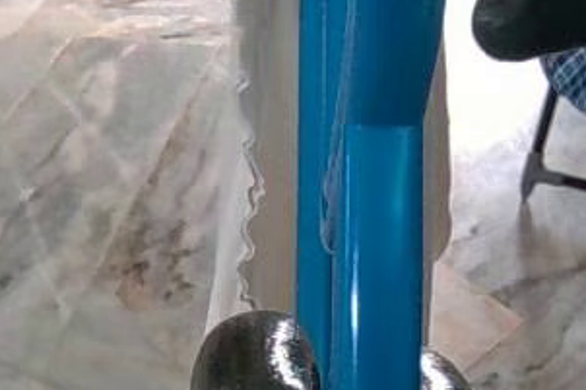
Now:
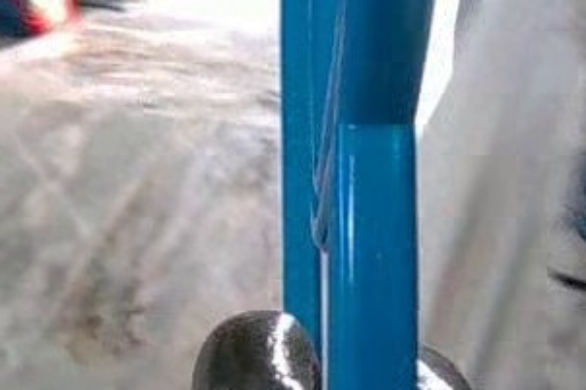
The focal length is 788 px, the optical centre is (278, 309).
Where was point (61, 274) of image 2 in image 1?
[105, 219]
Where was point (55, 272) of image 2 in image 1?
[99, 217]
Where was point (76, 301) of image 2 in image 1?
[122, 247]
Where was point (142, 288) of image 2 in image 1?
[187, 229]
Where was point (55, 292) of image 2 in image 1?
[101, 238]
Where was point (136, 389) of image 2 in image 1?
[189, 334]
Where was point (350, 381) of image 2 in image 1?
on the gripper
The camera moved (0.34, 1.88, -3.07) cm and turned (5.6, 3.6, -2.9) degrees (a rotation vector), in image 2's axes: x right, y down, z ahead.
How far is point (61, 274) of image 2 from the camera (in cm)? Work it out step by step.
In image 1: (105, 219)
Lens distortion: small
Without the rotation = (105, 219) rotated by (-5.6, -3.6, 2.9) degrees = (57, 286)
Disparity in y = 286 - 274 = 12 px
Pixels from centre = 286 - 309 = -23 px
Depth = (focal length * move down - pixels from centre * move ahead) / disparity = (788 * 1.88 - (-23) * (-3.07)) / 12 = (1481.44 - 70.61) / 12 = 1410.83 / 12 = 117.6 cm
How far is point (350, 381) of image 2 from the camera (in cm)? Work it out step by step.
In image 1: it moves with the camera, so can't triangulate
Estimated depth: about 6.0 cm
